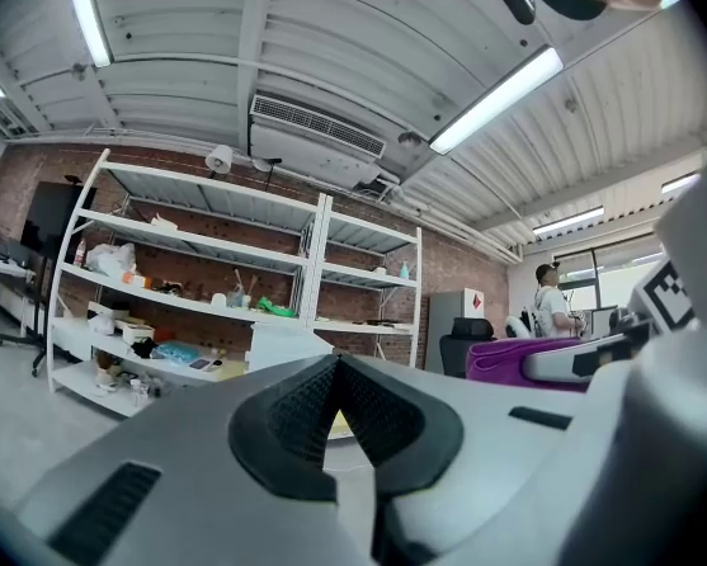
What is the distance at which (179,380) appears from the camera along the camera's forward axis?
2.823 ft

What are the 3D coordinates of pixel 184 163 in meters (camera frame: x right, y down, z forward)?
(-1.844, -1.294, 1.395)

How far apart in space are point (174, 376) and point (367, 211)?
8.408 feet

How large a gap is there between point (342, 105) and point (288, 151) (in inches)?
26.92

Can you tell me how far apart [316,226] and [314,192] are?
3.232ft

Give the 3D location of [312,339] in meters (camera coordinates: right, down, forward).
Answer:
(-0.155, 0.222, 0.723)

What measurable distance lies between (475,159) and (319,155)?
5.913 feet

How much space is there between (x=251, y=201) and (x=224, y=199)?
27.6 centimetres

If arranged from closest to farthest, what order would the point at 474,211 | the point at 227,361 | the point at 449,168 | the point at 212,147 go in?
the point at 227,361, the point at 212,147, the point at 449,168, the point at 474,211

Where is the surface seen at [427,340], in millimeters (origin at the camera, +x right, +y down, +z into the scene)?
(1044, 826, 2626)

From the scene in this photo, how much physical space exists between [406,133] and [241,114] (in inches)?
58.88

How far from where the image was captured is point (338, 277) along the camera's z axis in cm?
192.2

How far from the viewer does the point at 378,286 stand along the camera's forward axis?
2181 millimetres

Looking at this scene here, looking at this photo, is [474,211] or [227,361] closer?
[227,361]

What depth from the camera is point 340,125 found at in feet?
4.500

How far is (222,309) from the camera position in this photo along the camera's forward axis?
1016 mm

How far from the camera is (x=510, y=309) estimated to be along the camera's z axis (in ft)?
13.565

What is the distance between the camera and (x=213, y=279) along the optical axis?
1535mm

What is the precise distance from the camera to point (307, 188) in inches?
80.33

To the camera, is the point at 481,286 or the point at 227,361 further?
the point at 481,286

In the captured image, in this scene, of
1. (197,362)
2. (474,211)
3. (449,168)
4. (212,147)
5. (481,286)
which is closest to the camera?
(197,362)

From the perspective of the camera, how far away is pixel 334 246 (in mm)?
2138

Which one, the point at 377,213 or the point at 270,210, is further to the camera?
the point at 377,213
